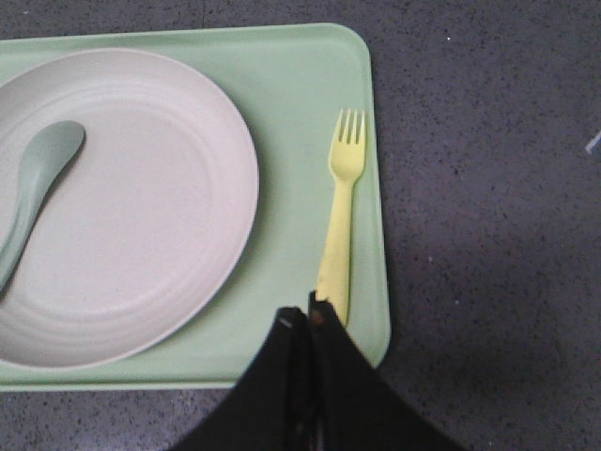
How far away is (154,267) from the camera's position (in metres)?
0.309

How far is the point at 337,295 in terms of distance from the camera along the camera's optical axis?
289mm

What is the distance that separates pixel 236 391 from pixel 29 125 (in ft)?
1.117

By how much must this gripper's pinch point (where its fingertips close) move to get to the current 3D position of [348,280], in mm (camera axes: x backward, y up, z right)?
(-178, -10, 30)

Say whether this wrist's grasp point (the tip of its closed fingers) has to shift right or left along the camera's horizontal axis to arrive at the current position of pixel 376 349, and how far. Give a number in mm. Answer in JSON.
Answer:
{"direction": "right", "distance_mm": 44}

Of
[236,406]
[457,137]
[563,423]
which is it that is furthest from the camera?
[457,137]

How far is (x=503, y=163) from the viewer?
0.321 metres

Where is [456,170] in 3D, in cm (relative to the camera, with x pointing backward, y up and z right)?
(-32.2, 3.1, 11.1)

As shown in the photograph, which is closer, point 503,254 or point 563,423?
point 563,423

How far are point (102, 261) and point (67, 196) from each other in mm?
57

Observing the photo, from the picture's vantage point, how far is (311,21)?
0.375 metres

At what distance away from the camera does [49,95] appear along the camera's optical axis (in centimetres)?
34.5

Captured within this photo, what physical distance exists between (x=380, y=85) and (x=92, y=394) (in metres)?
0.288

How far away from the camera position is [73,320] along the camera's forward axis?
0.301 meters

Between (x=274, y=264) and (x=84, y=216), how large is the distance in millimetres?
138

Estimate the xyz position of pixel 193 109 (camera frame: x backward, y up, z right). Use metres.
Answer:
(-0.337, 0.076, -0.075)

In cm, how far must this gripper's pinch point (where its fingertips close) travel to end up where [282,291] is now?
18.5

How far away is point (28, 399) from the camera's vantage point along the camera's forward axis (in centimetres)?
29.0

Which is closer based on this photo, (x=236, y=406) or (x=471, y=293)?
(x=236, y=406)

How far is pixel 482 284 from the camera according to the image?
0.965 ft

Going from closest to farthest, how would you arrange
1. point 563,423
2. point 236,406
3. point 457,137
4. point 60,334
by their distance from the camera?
point 236,406 < point 563,423 < point 60,334 < point 457,137

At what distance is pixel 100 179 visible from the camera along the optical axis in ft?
1.092

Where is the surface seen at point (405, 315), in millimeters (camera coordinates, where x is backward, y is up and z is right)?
(-291, -63, 68)

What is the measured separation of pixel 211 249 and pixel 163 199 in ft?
0.172

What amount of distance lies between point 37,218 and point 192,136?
4.77 inches

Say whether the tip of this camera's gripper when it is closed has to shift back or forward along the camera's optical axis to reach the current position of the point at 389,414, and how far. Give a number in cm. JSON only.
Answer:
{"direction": "back", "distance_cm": 4.8}

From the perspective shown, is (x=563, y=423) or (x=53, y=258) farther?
(x=53, y=258)
